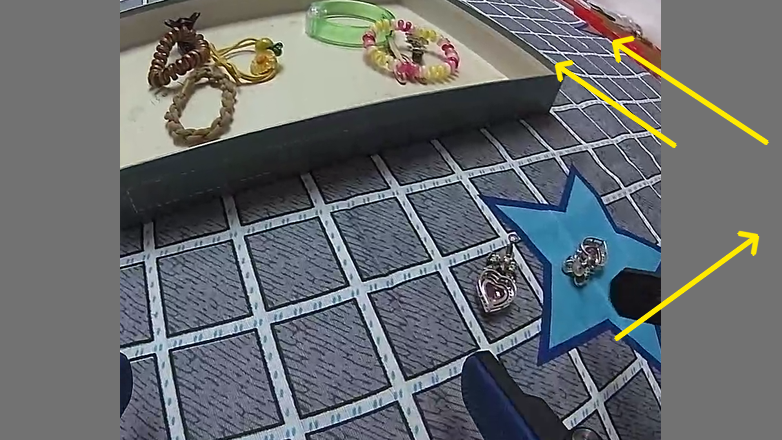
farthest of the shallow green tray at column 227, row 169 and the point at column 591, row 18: The point at column 591, row 18
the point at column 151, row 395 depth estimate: 110 mm
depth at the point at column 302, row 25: 298 mm
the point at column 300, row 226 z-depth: 169 mm
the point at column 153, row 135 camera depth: 188 mm
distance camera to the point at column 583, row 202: 217 mm
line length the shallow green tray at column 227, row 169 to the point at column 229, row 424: 104 mm
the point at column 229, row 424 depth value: 111 mm
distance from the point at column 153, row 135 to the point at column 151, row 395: 144 mm
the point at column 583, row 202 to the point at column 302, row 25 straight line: 250 mm
